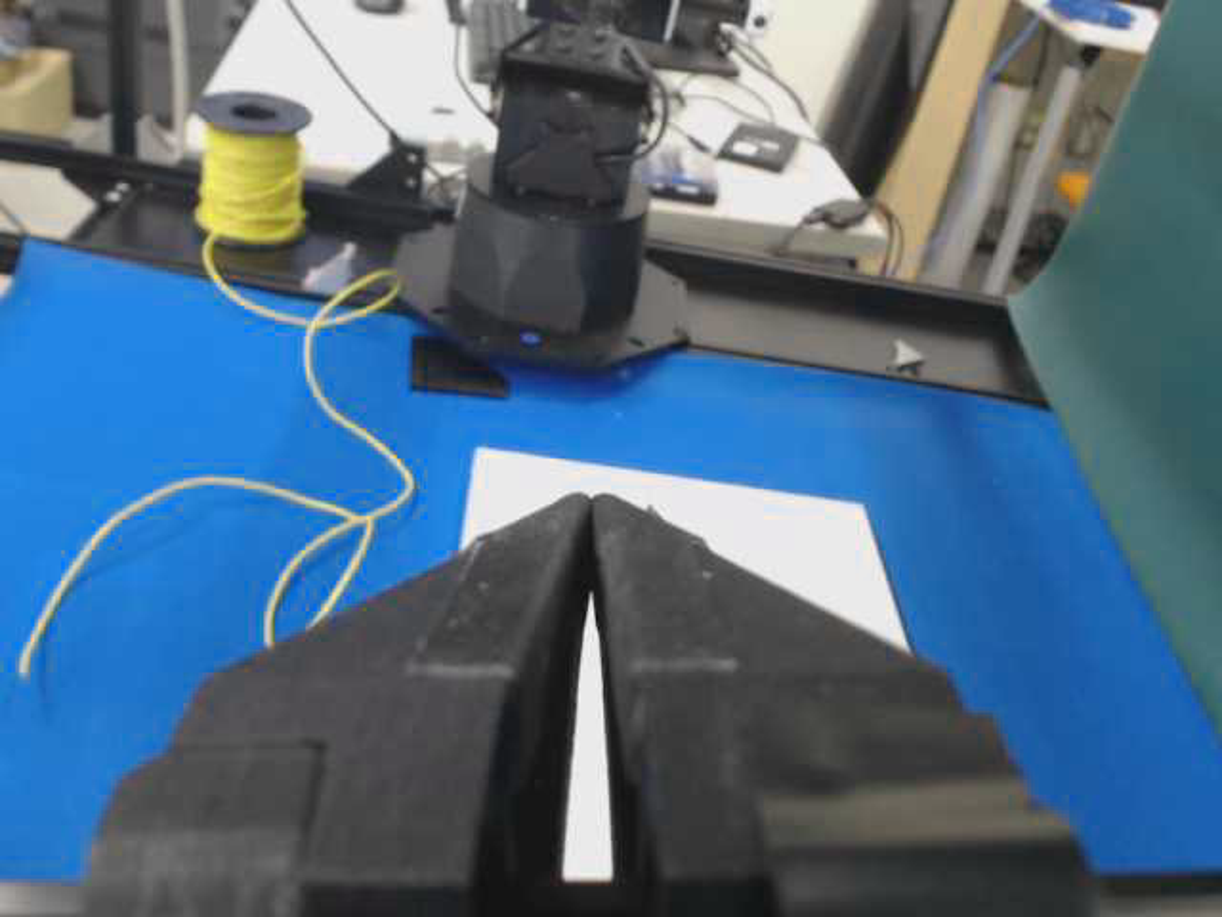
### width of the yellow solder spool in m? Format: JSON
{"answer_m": 0.064}

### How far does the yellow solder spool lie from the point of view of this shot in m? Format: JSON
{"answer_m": 0.788}

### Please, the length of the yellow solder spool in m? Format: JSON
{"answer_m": 0.102}

